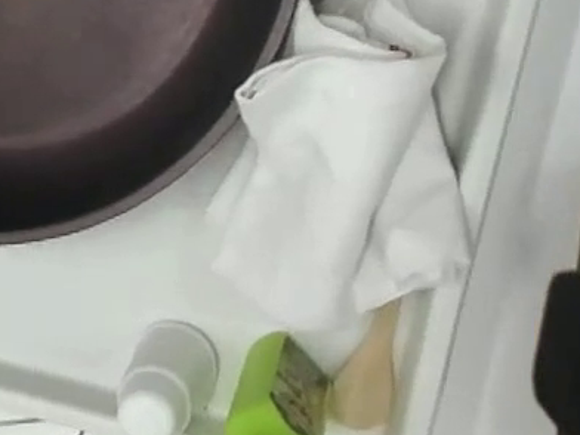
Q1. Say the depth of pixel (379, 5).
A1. 19.5 inches

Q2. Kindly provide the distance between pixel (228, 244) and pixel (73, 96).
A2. 4.3 inches

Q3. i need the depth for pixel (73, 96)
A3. 21.6 inches

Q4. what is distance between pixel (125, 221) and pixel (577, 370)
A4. 16.9 inches

